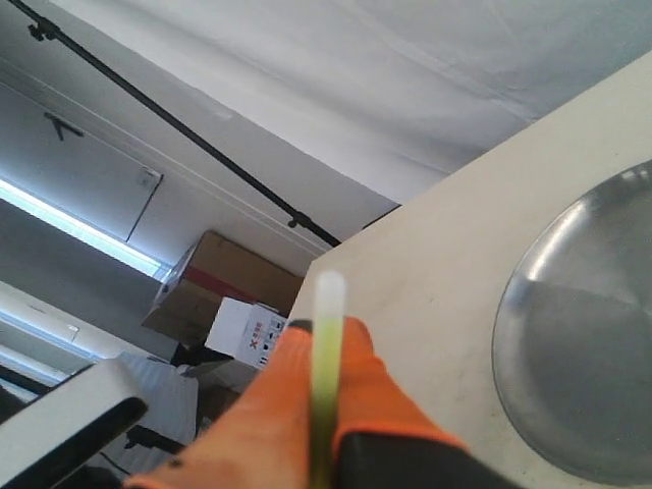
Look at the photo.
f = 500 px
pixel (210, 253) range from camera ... 2.00 meters.
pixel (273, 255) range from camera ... 2.01 meters.
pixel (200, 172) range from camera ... 1.73 meters.
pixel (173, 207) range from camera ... 1.98 meters.
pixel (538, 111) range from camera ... 0.79 meters.
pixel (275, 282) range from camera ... 2.06 meters.
